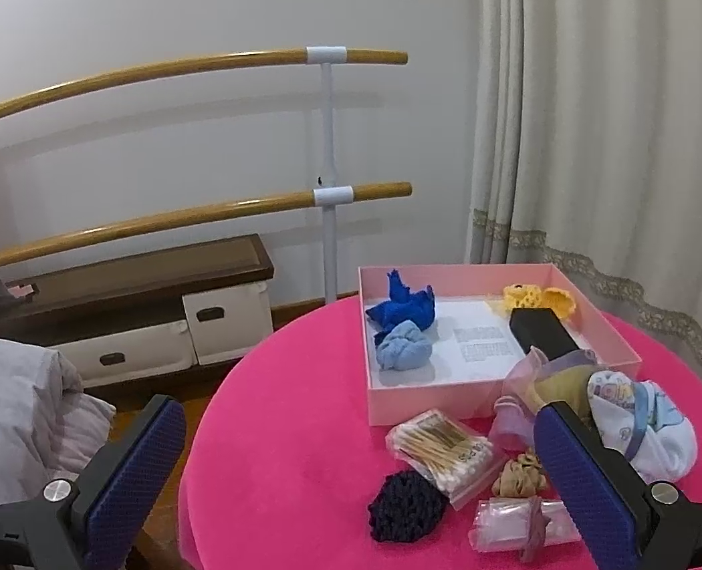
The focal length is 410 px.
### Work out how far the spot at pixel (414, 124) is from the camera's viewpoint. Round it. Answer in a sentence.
Its depth is about 6 feet.

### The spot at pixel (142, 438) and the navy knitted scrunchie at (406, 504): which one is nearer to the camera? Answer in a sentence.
The spot at pixel (142, 438) is closer to the camera.

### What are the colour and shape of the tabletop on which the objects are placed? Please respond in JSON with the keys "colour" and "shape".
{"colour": "bright pink", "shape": "round"}

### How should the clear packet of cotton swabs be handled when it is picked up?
Grip gently, without crushing it.

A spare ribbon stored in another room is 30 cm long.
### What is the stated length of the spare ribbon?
30 cm

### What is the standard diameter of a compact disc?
A standard compact disc has a diameter of 120 millimetres.

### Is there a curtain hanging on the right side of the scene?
Yes, a light-coloured curtain hangs on the right side.

